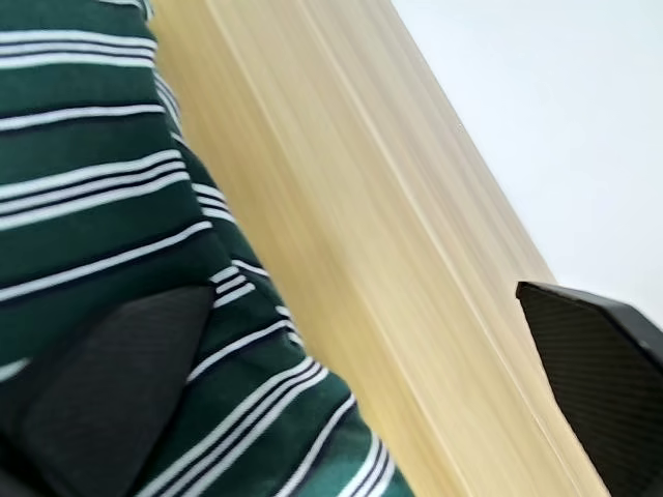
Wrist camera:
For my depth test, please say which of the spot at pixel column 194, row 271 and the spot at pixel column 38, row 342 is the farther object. The spot at pixel column 194, row 271.
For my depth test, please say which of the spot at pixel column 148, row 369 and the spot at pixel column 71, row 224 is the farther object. The spot at pixel column 71, row 224.
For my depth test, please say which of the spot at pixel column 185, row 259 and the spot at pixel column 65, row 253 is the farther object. The spot at pixel column 185, row 259.
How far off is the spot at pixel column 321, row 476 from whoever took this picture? 8.6cm.
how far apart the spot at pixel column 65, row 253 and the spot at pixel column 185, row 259 3.1cm.
